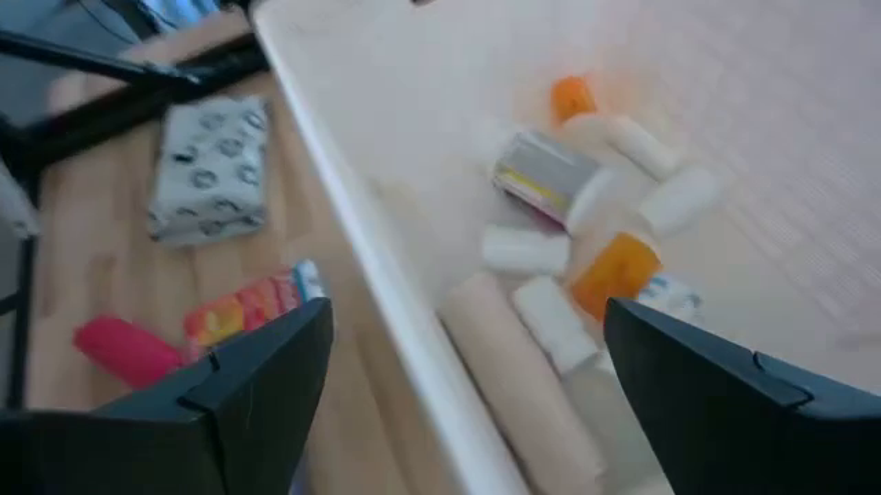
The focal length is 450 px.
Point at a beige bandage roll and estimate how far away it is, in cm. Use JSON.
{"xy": [545, 433], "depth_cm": 29.6}
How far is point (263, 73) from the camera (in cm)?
61.3
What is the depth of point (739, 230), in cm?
36.2
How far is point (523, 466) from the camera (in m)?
0.306
